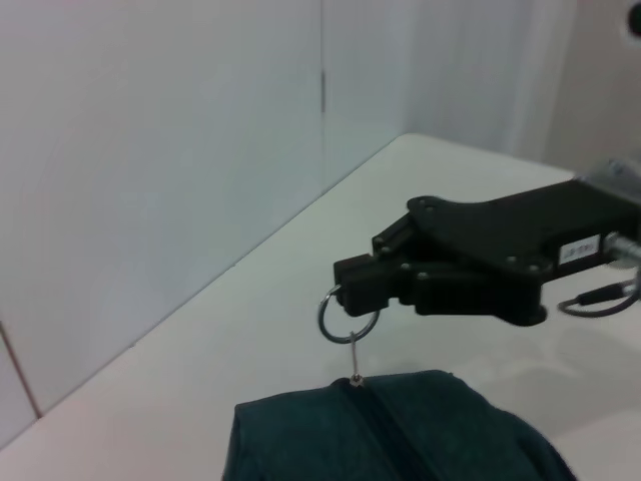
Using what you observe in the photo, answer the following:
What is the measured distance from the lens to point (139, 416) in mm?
459

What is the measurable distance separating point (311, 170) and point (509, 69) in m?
0.578

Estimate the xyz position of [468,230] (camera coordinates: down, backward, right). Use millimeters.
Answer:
(-6, -279, 70)

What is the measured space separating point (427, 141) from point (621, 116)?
0.743m

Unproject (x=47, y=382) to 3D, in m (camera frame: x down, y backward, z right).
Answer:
(0.100, -0.444, -0.192)

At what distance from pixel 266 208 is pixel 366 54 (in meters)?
0.197

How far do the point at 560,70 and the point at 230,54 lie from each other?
1054mm

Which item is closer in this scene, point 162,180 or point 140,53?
point 140,53

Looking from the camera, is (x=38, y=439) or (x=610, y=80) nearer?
(x=38, y=439)

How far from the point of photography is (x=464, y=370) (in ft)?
1.642

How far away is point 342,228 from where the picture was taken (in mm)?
664

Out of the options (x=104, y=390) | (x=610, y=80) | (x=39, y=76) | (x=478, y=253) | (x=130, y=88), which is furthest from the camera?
(x=610, y=80)

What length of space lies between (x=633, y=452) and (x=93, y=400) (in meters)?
0.398

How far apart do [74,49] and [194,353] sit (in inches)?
10.19

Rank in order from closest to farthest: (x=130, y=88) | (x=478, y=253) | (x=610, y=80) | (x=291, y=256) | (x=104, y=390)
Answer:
(x=478, y=253) < (x=130, y=88) < (x=104, y=390) < (x=291, y=256) < (x=610, y=80)

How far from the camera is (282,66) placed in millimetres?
534

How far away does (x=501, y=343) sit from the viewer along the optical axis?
1.726ft

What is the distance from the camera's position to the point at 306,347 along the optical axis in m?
0.519

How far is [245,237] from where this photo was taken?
1.955 feet

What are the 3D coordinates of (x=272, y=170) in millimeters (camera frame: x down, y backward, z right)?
(-70, -587, -39)

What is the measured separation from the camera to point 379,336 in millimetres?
532

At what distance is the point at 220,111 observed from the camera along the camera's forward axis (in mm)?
488

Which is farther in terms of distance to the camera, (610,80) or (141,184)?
(610,80)
